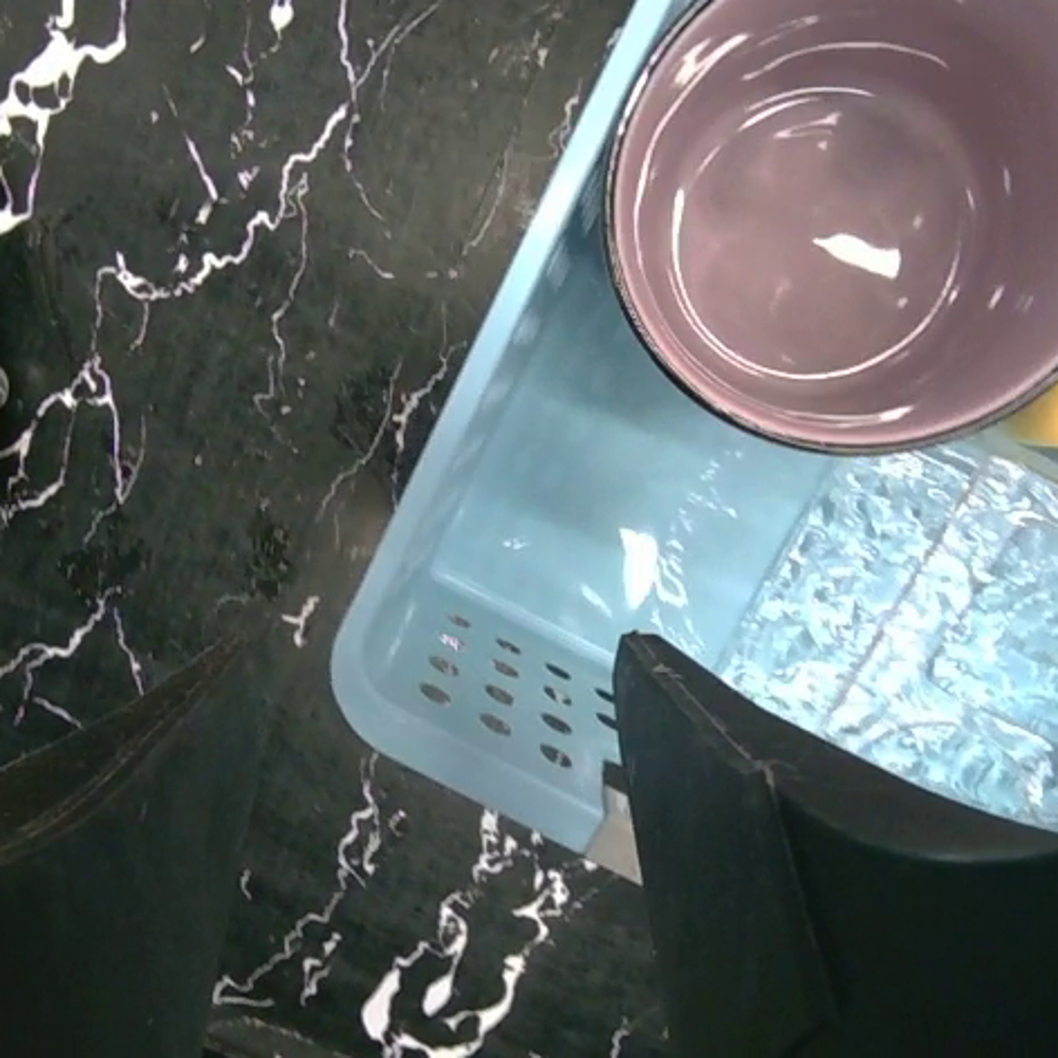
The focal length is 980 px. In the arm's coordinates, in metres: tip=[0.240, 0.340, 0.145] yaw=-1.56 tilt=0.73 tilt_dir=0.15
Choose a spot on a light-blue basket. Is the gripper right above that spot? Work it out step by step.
Light-blue basket: at (565, 541)
Spot straight below the gripper: (494, 529)
Gap right in the image ≈ 0.021 m
Gap up in the image ≈ -0.003 m
Image right, in the arm's axes = (cos(yaw), sin(yaw)) = (cos(-1.56), sin(-1.56)) = (0.011, -1.000)
Image up, in the arm's axes = (-sin(yaw), cos(yaw)) = (1.000, 0.011)
Move = gap right * image right + gap up * image up = 0.021 * (0.011, -1.000) + (-0.003) * (1.000, 0.011) = (-0.003, -0.021) m
Target = tip + move = (0.240, 0.340) + (-0.003, -0.021) = (0.237, 0.319) m
Distance to move = sqrt((-0.003)^2 + (-0.021)^2) = 0.021 m
Lined up (within 0.02 m)? 0.021 >= 0.02, so no
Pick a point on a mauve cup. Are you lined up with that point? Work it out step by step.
Mauve cup: at (888, 162)
Spot straight below the gripper: (494, 529)
Gap right in the image ≈ 0.096 m
Gap up in the image ≈ 0.093 m
Image right, in the arm's axes = (cos(yaw), sin(yaw)) = (cos(-1.56), sin(-1.56)) = (0.011, -1.000)
Image up, in the arm's axes = (-sin(yaw), cos(yaw)) = (1.000, 0.011)
Move = gap right * image right + gap up * image up = 0.096 * (0.011, -1.000) + 0.093 * (1.000, 0.011) = (0.094, -0.095) m
Target = tip + move = (0.240, 0.340) + (0.094, -0.095) = (0.334, 0.245) m
Distance to move = sqrt(0.094^2 + (-0.095)^2) = 0.134 m
Lined up (within 0.02 m)? 0.134 >= 0.02, so no
